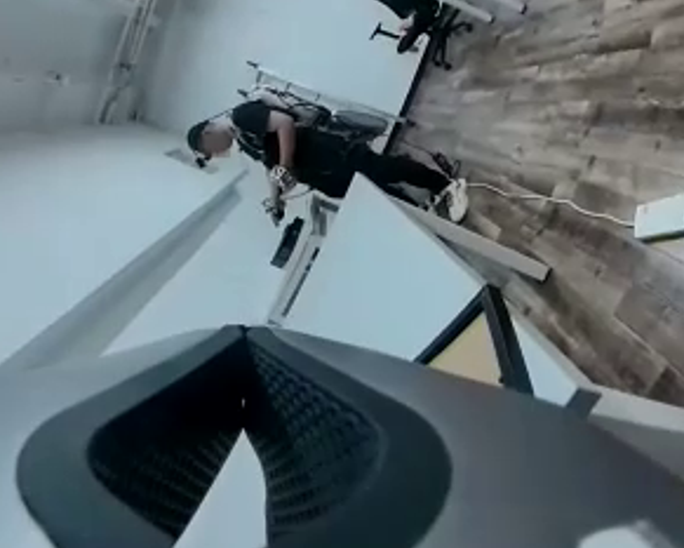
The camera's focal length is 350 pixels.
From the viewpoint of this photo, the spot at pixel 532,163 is 117 cm away.
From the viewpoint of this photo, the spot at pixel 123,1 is 255 cm away.
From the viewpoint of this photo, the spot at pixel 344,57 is 330 cm away.
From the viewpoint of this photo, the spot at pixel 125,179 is 222 cm away.
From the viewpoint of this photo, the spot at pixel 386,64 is 339 cm away.
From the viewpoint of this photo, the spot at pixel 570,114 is 104 cm away.
